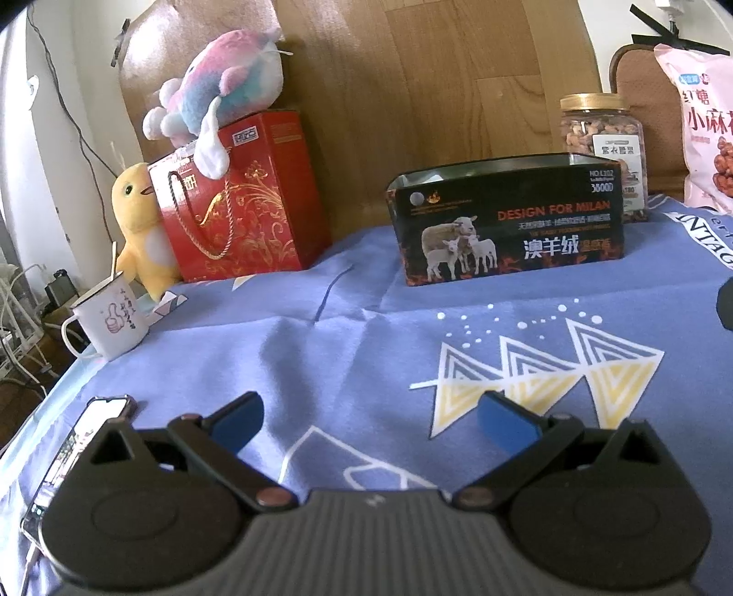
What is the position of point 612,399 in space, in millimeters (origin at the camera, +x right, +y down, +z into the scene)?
(113, 40, 130)

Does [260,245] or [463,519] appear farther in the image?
[260,245]

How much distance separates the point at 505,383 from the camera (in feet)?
0.535

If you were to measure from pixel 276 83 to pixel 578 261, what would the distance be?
0.379m

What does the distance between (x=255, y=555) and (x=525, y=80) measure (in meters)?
0.481

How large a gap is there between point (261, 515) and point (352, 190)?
0.453 meters

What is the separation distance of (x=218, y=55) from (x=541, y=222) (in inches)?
14.57

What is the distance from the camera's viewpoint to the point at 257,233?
0.376 meters

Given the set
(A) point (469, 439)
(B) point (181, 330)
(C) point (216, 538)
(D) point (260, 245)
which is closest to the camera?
(C) point (216, 538)

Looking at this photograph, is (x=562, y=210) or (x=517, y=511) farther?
(x=562, y=210)

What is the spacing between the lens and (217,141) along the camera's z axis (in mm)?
294

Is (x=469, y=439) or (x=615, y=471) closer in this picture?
(x=615, y=471)

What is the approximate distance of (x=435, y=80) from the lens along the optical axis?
349 millimetres

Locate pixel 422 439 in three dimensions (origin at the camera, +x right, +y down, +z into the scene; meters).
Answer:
(0.022, 0.057, 0.148)

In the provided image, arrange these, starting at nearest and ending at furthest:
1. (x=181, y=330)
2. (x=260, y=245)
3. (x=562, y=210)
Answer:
(x=562, y=210) → (x=181, y=330) → (x=260, y=245)

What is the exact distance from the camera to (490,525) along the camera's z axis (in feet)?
0.161

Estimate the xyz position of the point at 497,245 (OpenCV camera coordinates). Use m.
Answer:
(0.095, -0.054, 0.252)

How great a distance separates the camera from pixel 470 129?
0.379 meters

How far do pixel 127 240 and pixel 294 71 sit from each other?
0.350 m

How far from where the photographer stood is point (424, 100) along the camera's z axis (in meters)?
0.369

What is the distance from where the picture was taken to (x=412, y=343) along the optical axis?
0.687 feet

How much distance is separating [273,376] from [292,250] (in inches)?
8.04

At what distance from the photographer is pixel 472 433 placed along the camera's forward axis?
14.3cm
